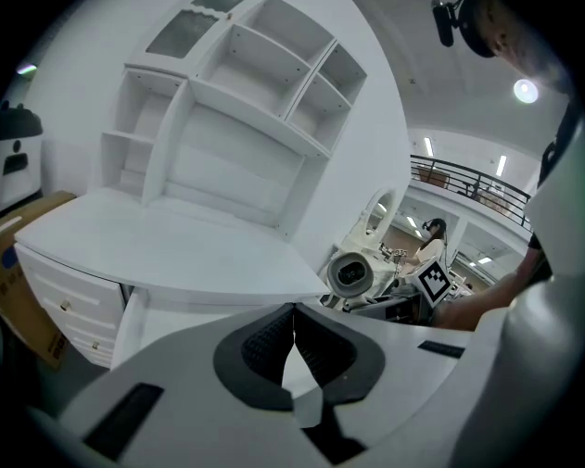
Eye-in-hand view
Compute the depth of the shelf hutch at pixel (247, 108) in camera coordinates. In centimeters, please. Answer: Somewhere near 43.1 centimeters.
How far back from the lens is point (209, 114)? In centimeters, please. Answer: About 49.3 centimeters.
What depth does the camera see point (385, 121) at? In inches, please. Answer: That's 37.3 inches.
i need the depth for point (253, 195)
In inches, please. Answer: About 31.0 inches from the camera.
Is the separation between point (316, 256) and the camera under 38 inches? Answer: no
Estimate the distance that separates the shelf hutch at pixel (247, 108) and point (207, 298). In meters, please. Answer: I'd say 0.694 meters.
